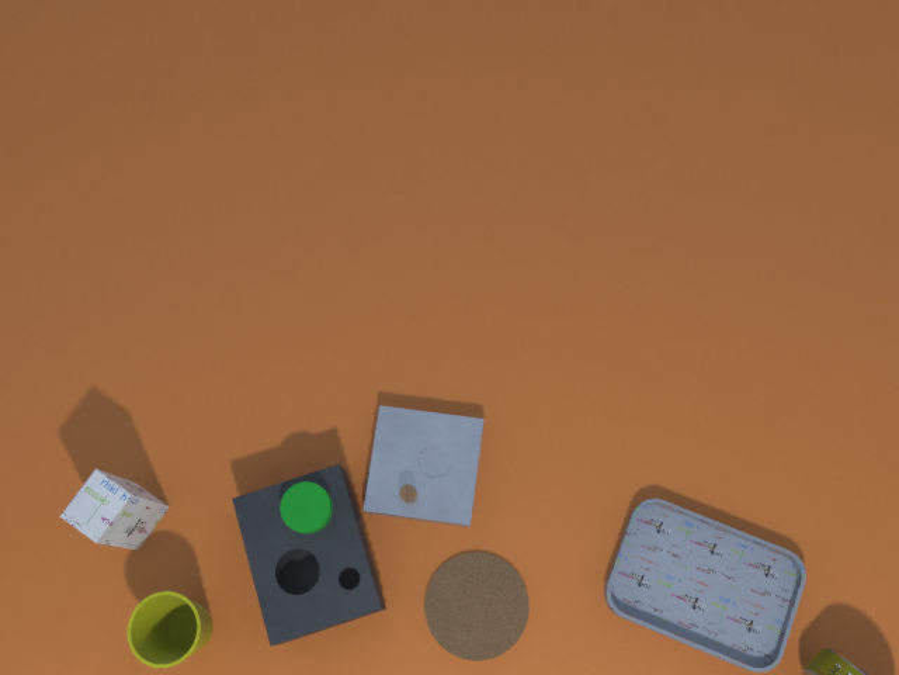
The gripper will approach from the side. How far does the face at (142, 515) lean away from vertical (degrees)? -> 0°
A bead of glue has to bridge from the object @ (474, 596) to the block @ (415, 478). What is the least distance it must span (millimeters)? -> 24 millimetres
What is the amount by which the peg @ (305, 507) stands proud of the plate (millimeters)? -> 17 millimetres
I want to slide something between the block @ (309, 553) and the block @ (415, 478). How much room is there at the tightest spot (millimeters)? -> 6 millimetres
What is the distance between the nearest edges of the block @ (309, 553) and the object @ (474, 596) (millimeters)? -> 37 millimetres
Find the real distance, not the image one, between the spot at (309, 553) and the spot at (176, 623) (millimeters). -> 143 millimetres
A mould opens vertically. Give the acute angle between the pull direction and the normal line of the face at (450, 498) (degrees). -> 0°
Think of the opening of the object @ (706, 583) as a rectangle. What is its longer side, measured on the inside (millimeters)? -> 164 millimetres
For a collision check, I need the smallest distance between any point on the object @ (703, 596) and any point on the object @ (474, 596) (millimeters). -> 73 millimetres
